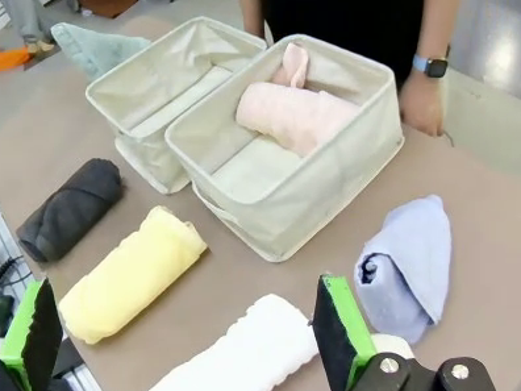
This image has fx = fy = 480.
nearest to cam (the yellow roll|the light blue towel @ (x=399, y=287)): the light blue towel
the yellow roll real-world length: 8.9 in
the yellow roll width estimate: 3.5 in
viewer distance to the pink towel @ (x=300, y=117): 24.4 in
